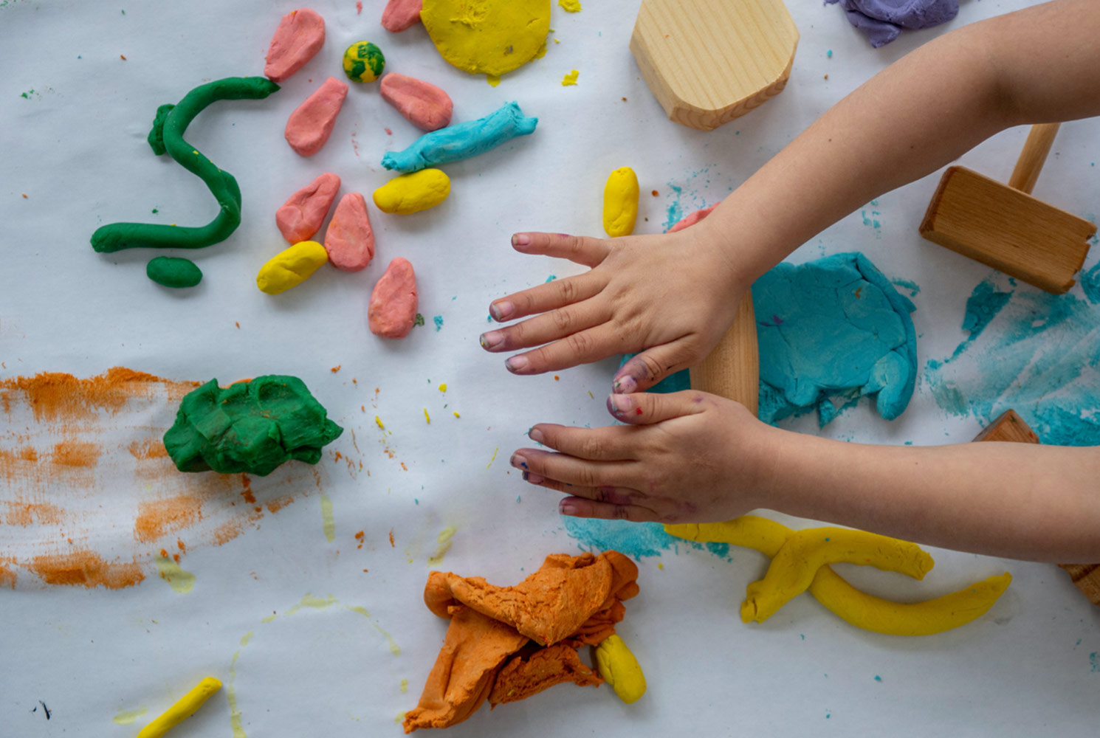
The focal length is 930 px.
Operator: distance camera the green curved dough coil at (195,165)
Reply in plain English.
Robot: The depth of the green curved dough coil at (195,165) is 448 millimeters.
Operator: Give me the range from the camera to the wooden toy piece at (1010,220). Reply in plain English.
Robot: The camera sees the wooden toy piece at (1010,220) at a depth of 448 millimeters.
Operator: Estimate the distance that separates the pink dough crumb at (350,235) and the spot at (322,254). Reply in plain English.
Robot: The 3D distance between the pink dough crumb at (350,235) and the spot at (322,254) comes to 17 millimeters.
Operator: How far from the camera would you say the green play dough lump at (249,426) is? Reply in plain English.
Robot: Looking through the camera, the green play dough lump at (249,426) is about 430 millimeters away.
